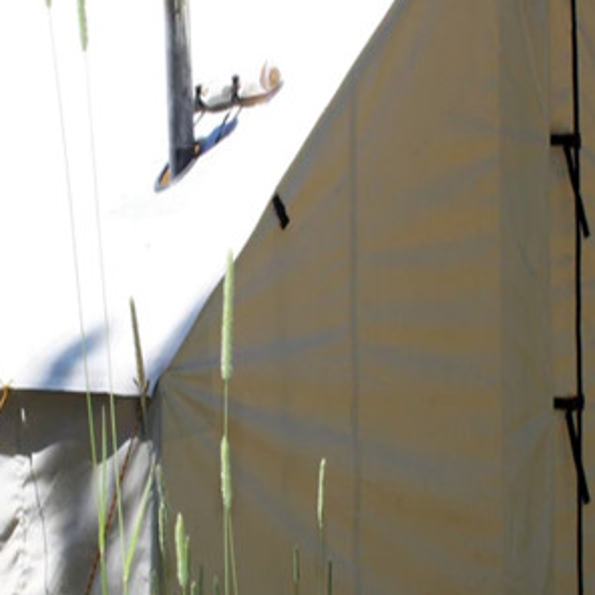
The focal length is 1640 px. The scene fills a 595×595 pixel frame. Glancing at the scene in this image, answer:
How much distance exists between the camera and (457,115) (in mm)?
3827

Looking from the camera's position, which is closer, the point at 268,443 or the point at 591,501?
the point at 268,443

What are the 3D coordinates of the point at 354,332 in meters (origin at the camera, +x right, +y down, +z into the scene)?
(0.12, 0.08, 3.54)

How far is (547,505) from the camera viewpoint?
3.98 m

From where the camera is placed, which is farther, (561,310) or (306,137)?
(561,310)

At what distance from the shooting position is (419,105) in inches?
147

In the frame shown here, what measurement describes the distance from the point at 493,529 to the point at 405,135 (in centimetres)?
92

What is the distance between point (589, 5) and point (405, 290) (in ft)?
3.56

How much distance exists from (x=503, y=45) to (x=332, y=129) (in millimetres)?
639

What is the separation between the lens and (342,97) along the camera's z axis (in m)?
3.52

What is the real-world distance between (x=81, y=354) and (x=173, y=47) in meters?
0.85

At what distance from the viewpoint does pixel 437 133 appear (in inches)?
149

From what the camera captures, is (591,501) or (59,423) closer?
(59,423)

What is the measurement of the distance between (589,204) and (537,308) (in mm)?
390

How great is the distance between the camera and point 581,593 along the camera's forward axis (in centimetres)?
412

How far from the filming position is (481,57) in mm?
3883

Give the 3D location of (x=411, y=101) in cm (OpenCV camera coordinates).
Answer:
(25, -43, 371)

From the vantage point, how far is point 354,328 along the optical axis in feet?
11.6

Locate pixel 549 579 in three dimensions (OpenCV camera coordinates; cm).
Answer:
(61, 68, 395)

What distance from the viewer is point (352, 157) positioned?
3.56 meters

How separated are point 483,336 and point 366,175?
1.69ft
